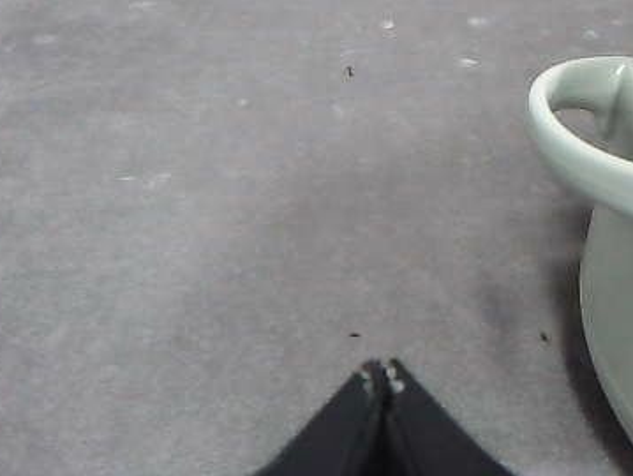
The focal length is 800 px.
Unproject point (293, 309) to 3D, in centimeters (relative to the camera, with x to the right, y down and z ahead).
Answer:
(-0.9, 2.9, 32.3)

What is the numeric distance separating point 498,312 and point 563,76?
131 millimetres

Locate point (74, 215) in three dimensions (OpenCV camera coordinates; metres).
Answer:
(-0.112, -0.010, 0.386)

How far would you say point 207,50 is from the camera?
21.35 inches

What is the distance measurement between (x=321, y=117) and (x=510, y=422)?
23.7 cm

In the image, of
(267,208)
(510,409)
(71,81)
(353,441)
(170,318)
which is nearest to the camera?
(353,441)

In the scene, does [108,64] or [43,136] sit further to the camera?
[108,64]

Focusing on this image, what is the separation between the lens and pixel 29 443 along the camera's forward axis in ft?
0.908

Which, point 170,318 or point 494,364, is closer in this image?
point 494,364

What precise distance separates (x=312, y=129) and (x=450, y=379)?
0.199 metres

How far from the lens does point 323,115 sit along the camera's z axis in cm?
45.8

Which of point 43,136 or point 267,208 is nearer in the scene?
point 267,208

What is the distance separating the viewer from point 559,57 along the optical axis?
506 millimetres

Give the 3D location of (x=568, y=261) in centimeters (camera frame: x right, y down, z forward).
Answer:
(10.8, 1.0, 33.8)

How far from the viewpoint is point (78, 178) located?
1.357ft

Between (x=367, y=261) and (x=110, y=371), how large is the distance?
0.372ft

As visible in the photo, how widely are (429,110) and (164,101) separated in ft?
0.513

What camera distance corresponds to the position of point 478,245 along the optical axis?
0.350 metres

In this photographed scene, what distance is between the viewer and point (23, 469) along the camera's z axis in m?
0.268

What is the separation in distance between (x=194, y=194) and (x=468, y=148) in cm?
14.4

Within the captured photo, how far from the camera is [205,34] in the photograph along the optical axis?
56.3cm

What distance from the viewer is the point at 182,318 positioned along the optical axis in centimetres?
32.2

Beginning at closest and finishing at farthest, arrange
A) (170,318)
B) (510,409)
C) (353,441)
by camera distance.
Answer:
1. (353,441)
2. (510,409)
3. (170,318)
